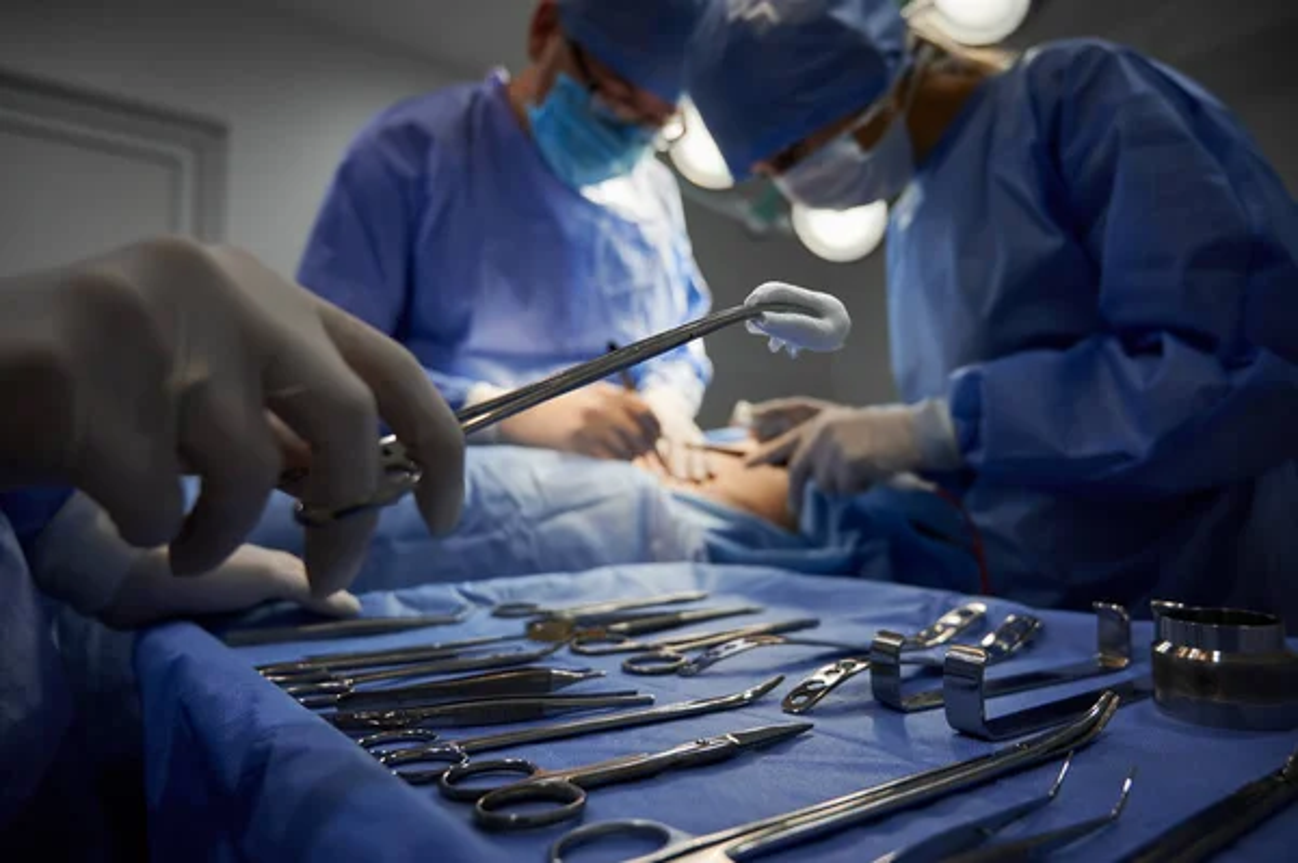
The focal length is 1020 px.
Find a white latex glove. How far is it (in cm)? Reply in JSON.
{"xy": [148, 576], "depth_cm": 65.5}
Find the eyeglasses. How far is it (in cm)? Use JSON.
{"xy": [624, 102], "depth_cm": 105.4}
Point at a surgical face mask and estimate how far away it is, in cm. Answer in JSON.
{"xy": [855, 167], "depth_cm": 96.7}
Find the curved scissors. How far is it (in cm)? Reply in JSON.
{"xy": [589, 775], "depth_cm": 41.7}
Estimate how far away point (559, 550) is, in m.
0.879
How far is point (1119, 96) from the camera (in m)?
0.831
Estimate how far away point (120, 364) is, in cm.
38.7
